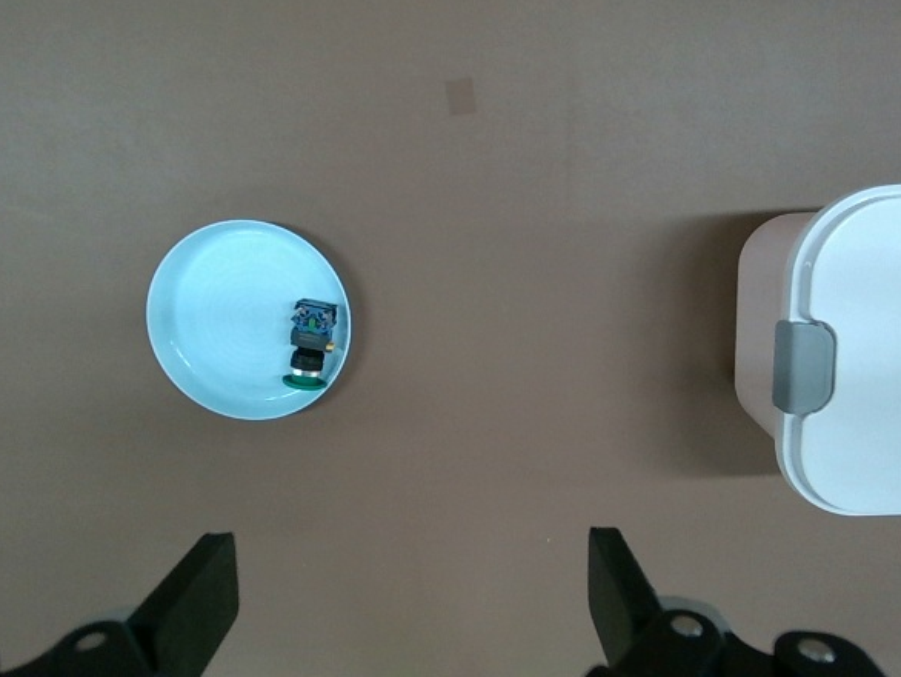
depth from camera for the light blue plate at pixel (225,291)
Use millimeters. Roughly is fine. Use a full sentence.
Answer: Along the camera's viewing axis, the light blue plate is 548 mm out.
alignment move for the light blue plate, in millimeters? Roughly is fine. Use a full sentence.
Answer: Centering the claw on the light blue plate means moving it 201 mm to the left and 49 mm up.
